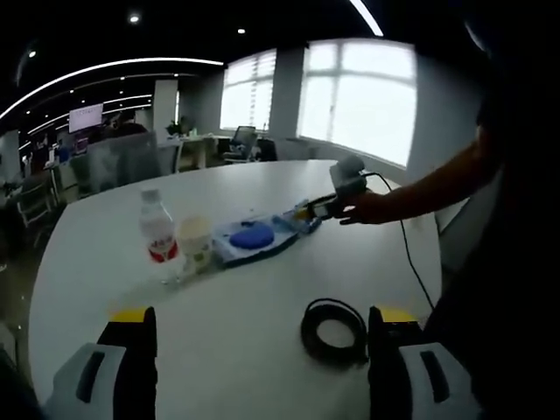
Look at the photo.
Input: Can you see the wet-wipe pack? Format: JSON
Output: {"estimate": true}
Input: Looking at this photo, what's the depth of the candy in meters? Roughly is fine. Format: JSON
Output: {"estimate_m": null}
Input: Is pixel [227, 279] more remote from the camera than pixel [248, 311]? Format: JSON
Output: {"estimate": true}
